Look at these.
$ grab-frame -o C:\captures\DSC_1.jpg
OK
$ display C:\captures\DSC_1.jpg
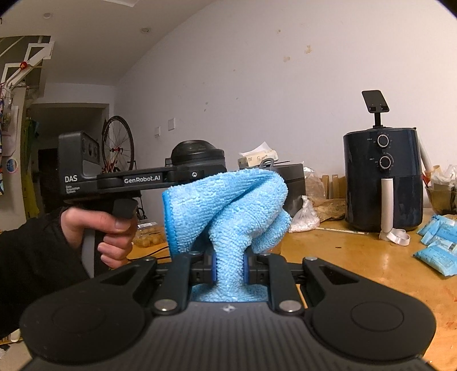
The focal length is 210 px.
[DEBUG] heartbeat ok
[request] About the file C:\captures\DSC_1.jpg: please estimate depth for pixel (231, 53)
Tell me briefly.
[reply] The picture puts pixel (231, 53) at a depth of 1.197 m.
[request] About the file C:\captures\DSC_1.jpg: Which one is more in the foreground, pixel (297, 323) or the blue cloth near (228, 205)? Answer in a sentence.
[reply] Of pixel (297, 323) and the blue cloth near (228, 205), the one in front from the camera's view is pixel (297, 323).
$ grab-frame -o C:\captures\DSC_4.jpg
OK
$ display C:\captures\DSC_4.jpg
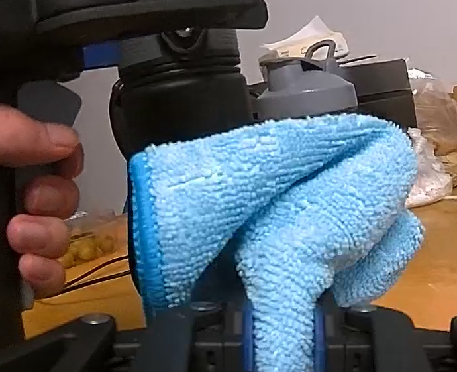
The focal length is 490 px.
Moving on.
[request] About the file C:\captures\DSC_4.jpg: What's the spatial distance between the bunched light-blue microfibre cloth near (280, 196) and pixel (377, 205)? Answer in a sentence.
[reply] Between the bunched light-blue microfibre cloth near (280, 196) and pixel (377, 205), the distance is 0.023 m.
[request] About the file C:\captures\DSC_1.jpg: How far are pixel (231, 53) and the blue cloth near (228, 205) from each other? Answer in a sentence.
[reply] The vector from pixel (231, 53) to the blue cloth near (228, 205) has a length of 1.428 m.
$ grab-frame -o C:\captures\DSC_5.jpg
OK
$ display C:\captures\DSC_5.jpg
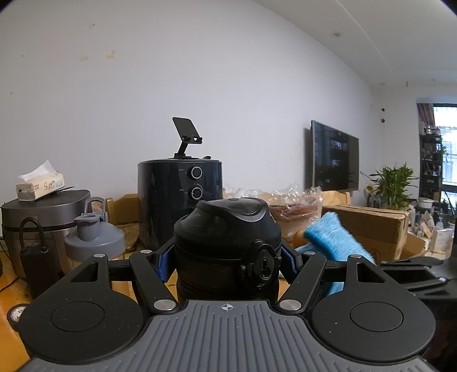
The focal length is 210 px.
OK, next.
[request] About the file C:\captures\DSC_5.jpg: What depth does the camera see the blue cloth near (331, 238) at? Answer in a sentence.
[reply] Measured from the camera, the blue cloth near (331, 238) is 0.140 m away.
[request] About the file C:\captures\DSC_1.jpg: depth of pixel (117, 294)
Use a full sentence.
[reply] The distance between the camera and pixel (117, 294) comes out to 0.055 m.
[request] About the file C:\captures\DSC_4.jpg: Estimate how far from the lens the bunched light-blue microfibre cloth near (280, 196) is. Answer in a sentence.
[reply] The bunched light-blue microfibre cloth near (280, 196) lies at roughly 0.113 m from the camera.
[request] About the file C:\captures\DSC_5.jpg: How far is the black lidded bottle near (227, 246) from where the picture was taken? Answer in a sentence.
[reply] Relative to the camera, the black lidded bottle near (227, 246) sits at a depth of 0.099 m.
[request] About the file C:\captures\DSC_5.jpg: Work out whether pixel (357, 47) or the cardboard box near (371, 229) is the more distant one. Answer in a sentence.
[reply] Comparing pixel (357, 47) with the cardboard box near (371, 229), the object at greater depth is pixel (357, 47).
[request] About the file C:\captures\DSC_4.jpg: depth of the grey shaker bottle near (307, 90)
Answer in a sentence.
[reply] The grey shaker bottle near (307, 90) has a depth from the camera of 0.422 m.
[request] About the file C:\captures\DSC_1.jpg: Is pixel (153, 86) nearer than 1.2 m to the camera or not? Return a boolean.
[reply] false
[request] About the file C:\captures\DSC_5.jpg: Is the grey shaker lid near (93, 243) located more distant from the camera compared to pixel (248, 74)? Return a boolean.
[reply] false
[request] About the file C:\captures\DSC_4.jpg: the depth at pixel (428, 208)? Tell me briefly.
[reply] Measured from the camera, pixel (428, 208) is 0.617 m away.
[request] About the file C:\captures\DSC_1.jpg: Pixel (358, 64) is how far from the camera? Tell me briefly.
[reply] The camera is separated from pixel (358, 64) by 0.745 m.
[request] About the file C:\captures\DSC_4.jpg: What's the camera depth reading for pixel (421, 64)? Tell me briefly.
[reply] Along the camera's viewing axis, pixel (421, 64) is 1.019 m out.
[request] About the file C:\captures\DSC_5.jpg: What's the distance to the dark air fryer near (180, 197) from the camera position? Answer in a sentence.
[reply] From the lens, the dark air fryer near (180, 197) is about 0.569 m away.
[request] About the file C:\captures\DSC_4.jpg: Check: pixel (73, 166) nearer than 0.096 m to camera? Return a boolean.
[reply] false
